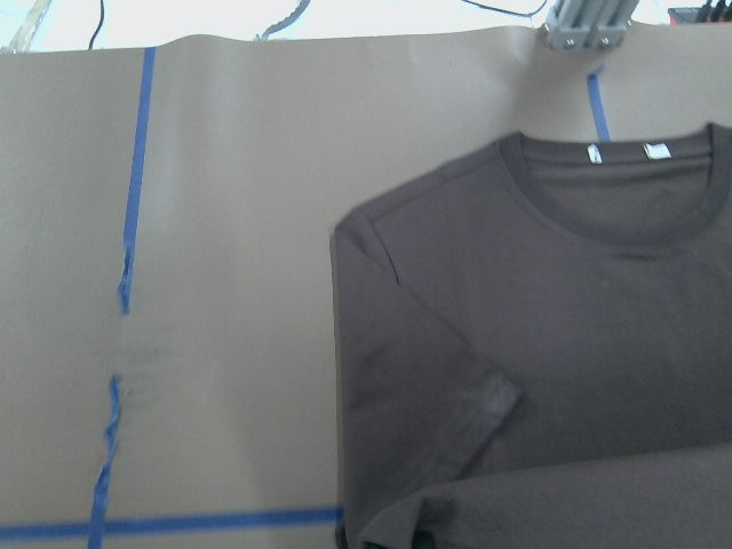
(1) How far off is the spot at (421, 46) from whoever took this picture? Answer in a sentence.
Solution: Its depth is about 49.3 cm.
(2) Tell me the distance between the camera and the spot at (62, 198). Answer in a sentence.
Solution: Its depth is about 43.7 cm.
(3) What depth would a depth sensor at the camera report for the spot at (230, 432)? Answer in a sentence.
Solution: I'd say 37.1 cm.
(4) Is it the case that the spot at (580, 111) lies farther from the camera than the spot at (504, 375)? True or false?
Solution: true
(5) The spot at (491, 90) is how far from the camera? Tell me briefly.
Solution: About 47.6 cm.
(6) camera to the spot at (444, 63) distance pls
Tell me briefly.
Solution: About 48.7 cm.
